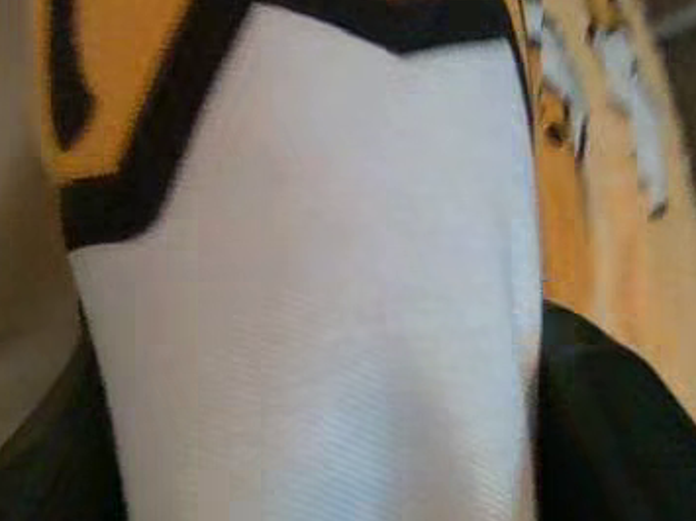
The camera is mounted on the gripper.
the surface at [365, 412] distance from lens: 2.4 inches.
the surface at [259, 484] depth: 2.4 inches.
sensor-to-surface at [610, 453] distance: 2.7 inches.
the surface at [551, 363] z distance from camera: 3.0 inches.
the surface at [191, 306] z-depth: 2.4 inches.
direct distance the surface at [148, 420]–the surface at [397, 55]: 1.5 inches.
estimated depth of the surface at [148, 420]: 2.4 inches.
